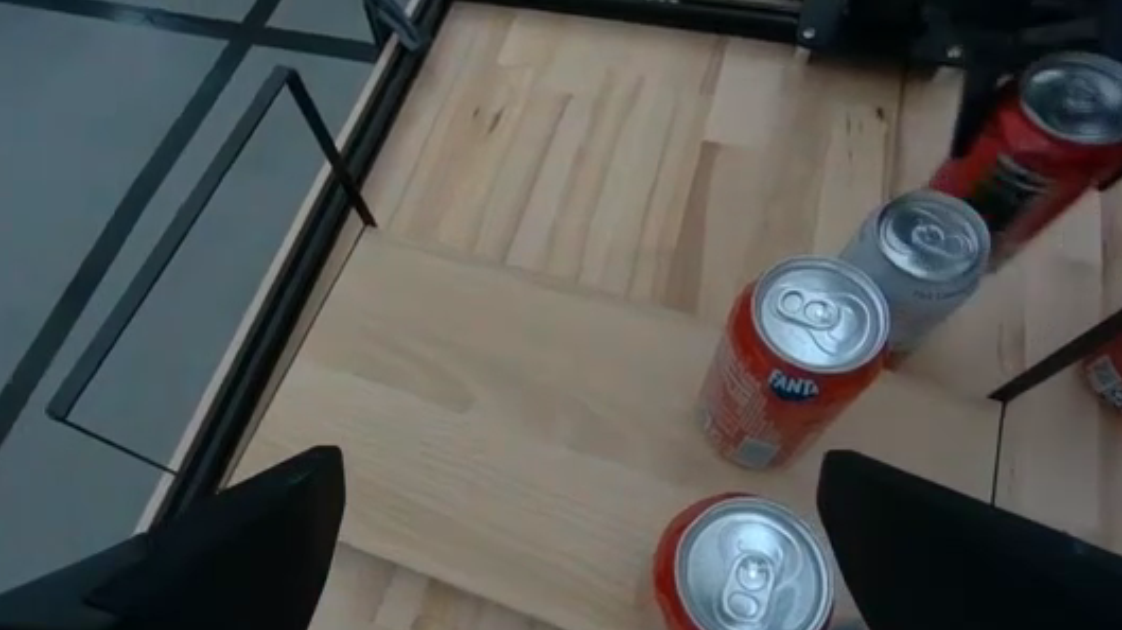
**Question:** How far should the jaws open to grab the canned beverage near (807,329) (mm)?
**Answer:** 64 millimeters

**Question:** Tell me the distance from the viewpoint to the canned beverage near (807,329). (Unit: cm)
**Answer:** 28.0 centimeters

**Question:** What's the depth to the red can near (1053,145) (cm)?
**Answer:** 31.0 centimeters

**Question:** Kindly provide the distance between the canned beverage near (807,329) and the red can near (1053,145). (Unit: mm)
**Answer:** 155 millimeters

